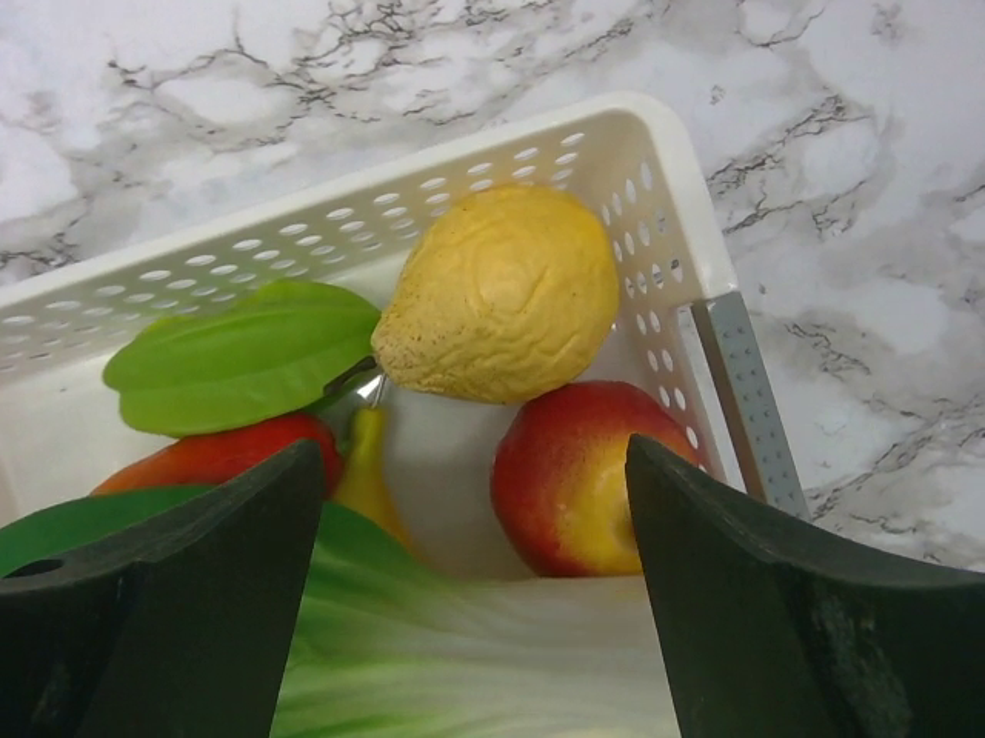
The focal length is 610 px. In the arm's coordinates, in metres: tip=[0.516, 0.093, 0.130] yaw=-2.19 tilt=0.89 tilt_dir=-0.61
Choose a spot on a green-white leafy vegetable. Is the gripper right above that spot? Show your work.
Green-white leafy vegetable: at (405, 652)
Where the gripper would land: (483, 423)
Gap right in the image ≈ -0.017 m
Gap up in the image ≈ -0.053 m
Image right, in the arm's axes = (cos(yaw), sin(yaw)) = (cos(-2.19), sin(-2.19)) = (-0.580, -0.814)
Image up, in the arm's axes = (-sin(yaw), cos(yaw)) = (0.814, -0.580)
Move = gap right * image right + gap up * image up = -0.017 * (-0.580, -0.814) + (-0.053) * (0.814, -0.580) = (-0.033, 0.045) m
Goal = tip + move = (0.516, 0.093) + (-0.033, 0.045) = (0.483, 0.138) m
Distance to move = sqrt((-0.033)^2 + 0.045^2) = 0.056 m
Lined up (within 0.02 m)? 0.056 >= 0.02, so no
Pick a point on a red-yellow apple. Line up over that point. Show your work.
Red-yellow apple: at (559, 469)
Where the gripper would land: (483, 423)
Gap right in the image ≈ 0.026 m
Gap up in the image ≈ -0.010 m
Image right, in the arm's axes = (cos(yaw), sin(yaw)) = (cos(-2.19), sin(-2.19)) = (-0.580, -0.814)
Image up, in the arm's axes = (-sin(yaw), cos(yaw)) = (0.814, -0.580)
Move = gap right * image right + gap up * image up = 0.026 * (-0.580, -0.814) + (-0.010) * (0.814, -0.580) = (-0.023, -0.015) m
Goal = tip + move = (0.516, 0.093) + (-0.023, -0.015) = (0.493, 0.078) m
Distance to move = sqrt((-0.023)^2 + (-0.015)^2) = 0.027 m
Lined up before the move (within 0.02 m)? 0.027 >= 0.02, so no
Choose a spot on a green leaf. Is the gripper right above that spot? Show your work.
Green leaf: at (237, 368)
Where the gripper would land: (483, 423)
Gap right in the image ≈ -0.080 m
Gap up in the image ≈ 0.023 m
Image right, in the arm's axes = (cos(yaw), sin(yaw)) = (cos(-2.19), sin(-2.19)) = (-0.580, -0.814)
Image up, in the arm's axes = (-sin(yaw), cos(yaw)) = (0.814, -0.580)
Move = gap right * image right + gap up * image up = -0.080 * (-0.580, -0.814) + 0.023 * (0.814, -0.580) = (0.065, 0.052) m
Goal = tip + move = (0.516, 0.093) + (0.065, 0.052) = (0.581, 0.145) m
Distance to move = sqrt(0.065^2 + 0.052^2) = 0.083 m
Lined up (within 0.02 m)? 0.083 >= 0.02, so no
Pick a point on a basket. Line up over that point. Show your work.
Basket: at (617, 149)
Where the gripper would land: (483, 423)
Gap right in the image ≈ 0.046 m
Gap up in the image ≈ 0.091 m
Image right, in the arm's axes = (cos(yaw), sin(yaw)) = (cos(-2.19), sin(-2.19)) = (-0.580, -0.814)
Image up, in the arm's axes = (-sin(yaw), cos(yaw)) = (0.814, -0.580)
Move = gap right * image right + gap up * image up = 0.046 * (-0.580, -0.814) + 0.091 * (0.814, -0.580) = (0.047, -0.090) m
Goal = tip + move = (0.516, 0.093) + (0.047, -0.090) = (0.563, 0.003) m
Distance to move = sqrt(0.047^2 + (-0.090)^2) = 0.102 m
Lined up before the move (within 0.02 m)? 0.102 >= 0.02, so no
